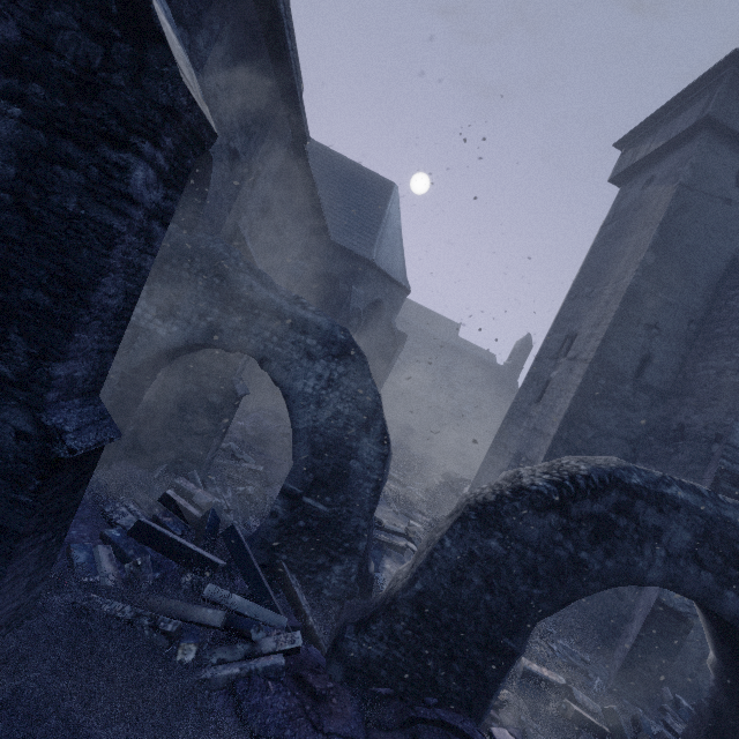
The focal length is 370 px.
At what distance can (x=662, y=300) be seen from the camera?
10367 millimetres

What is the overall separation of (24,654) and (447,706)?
4.30 m

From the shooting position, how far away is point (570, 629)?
8328 millimetres

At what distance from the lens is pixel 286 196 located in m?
9.67

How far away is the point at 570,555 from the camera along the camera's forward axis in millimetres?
4215

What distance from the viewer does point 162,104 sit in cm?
263

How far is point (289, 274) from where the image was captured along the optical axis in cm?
1338

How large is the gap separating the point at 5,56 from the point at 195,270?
3089mm

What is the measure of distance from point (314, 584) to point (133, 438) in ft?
14.3

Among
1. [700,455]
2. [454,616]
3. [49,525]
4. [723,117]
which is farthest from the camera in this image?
[723,117]

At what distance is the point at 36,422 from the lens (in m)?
2.76

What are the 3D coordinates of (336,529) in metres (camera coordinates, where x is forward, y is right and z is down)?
(5.42, -0.48, 2.34)

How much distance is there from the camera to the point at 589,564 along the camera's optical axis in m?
4.20

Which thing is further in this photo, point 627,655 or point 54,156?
point 627,655

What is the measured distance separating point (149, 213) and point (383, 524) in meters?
8.42

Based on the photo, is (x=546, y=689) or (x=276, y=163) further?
(x=276, y=163)

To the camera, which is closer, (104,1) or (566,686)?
(104,1)

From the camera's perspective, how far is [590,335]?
1094cm

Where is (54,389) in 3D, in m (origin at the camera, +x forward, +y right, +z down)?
(2.81, -2.39, 0.15)

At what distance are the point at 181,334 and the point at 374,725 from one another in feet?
17.9

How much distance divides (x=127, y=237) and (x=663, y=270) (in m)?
12.7

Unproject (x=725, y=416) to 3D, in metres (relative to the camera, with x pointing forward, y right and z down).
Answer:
(8.65, 8.34, 1.09)

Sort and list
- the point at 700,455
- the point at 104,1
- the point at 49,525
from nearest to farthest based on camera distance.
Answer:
1. the point at 104,1
2. the point at 49,525
3. the point at 700,455
